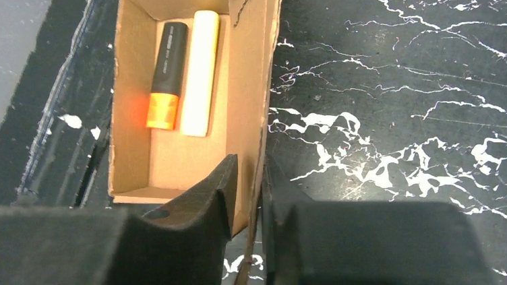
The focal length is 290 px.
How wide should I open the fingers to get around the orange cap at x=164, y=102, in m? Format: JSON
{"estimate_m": 0.025}
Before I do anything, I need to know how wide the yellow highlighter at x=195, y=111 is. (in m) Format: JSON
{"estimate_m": 0.024}
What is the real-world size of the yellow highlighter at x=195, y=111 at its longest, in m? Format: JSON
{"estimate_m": 0.116}
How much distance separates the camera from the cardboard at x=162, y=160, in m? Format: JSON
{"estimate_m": 0.278}
